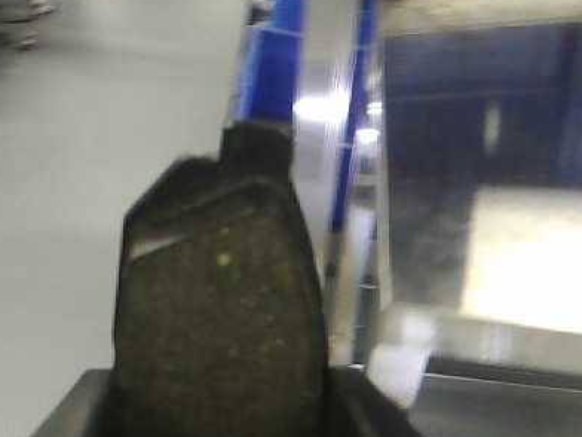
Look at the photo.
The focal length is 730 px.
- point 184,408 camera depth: 11.1 centimeters
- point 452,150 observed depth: 59.0 centimeters
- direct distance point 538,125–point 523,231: 13.8 centimeters
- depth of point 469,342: 46.8 centimeters
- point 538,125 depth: 62.0 centimeters
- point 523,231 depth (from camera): 51.9 centimeters
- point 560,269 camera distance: 49.3 centimeters
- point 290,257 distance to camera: 11.0 centimeters
